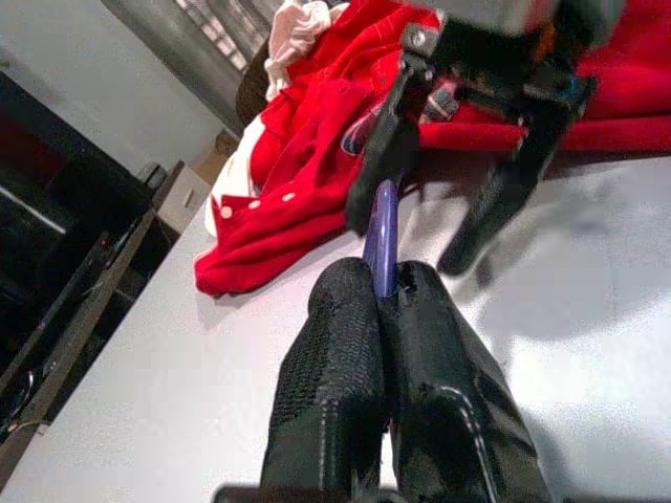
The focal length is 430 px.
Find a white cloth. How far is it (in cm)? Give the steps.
Location: (299, 25)
Endpoints: (272, 25), (308, 51)
Span in the image = √((308 − 272)² + (51 − 25)²) = 44 px
True span ≈ 5.8 cm
Depth = focal length × true span / span in the image = 430 × 5.8 / 44 = 56.7 cm
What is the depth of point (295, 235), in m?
0.362
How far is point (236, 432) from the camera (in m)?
0.289
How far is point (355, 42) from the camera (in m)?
0.485
